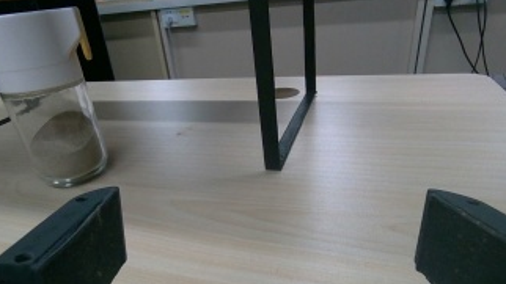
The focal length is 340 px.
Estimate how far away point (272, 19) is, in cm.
147.9
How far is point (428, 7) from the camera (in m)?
1.281
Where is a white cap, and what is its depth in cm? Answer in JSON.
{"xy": [25, 41], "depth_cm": 27.5}
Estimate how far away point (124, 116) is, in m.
0.517
